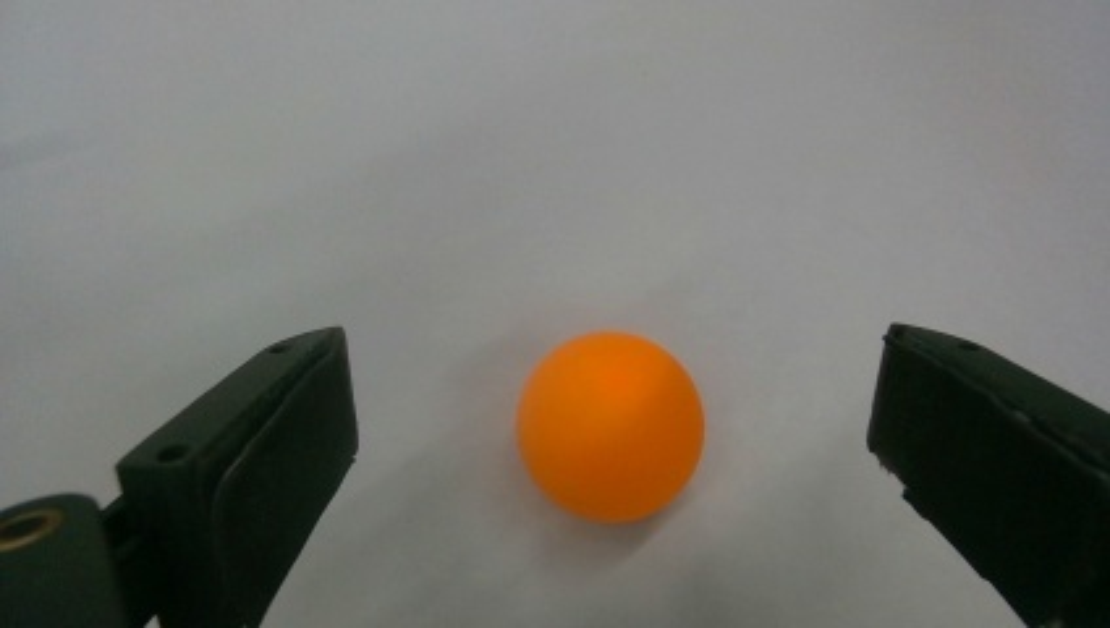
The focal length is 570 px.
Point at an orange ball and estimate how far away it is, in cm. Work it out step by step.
Position in the image: (611, 419)
Edge pixels: (543, 359), (676, 493)
Span in pixels = √((676 − 543)² + (493 − 359)²) = 189 px
Actual span ≈ 3.8 cm
Distance from the camera = focal length × actual span / span in pixels = 570 × 3.8 / 189 = 11.5 cm
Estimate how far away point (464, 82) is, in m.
0.193
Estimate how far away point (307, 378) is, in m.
0.080
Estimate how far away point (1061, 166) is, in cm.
21.1
